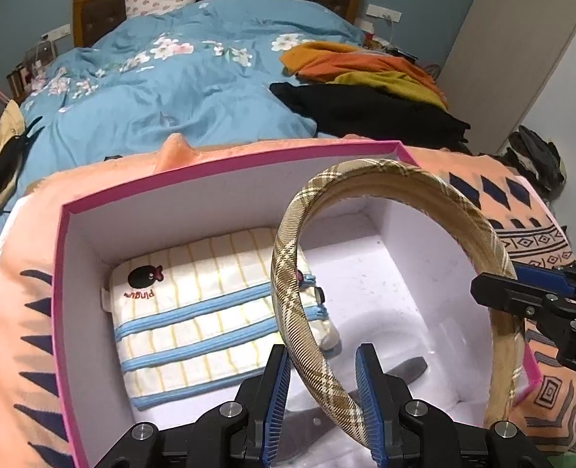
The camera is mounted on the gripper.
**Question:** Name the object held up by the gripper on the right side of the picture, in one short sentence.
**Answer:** It is a plaid headband.

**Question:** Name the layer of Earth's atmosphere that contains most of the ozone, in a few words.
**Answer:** The stratosphere

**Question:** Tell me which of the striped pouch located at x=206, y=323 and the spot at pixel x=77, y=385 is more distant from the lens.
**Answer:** My answer is the striped pouch located at x=206, y=323.

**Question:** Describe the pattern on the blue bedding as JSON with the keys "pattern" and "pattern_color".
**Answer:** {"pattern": "floral", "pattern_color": "white"}

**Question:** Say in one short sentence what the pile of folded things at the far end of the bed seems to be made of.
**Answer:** The folded things seem to be made of soft fabric.

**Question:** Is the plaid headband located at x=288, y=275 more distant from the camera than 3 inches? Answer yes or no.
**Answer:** yes

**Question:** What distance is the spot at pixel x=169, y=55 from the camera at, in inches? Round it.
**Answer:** The camera is 32 inches from the spot at pixel x=169, y=55.

